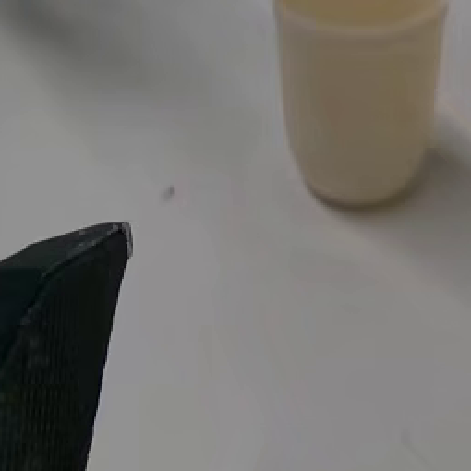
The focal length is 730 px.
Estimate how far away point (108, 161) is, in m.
0.301
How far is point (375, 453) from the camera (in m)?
0.211
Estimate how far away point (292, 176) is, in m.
0.293
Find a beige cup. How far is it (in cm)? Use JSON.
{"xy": [359, 2], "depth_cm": 25.8}
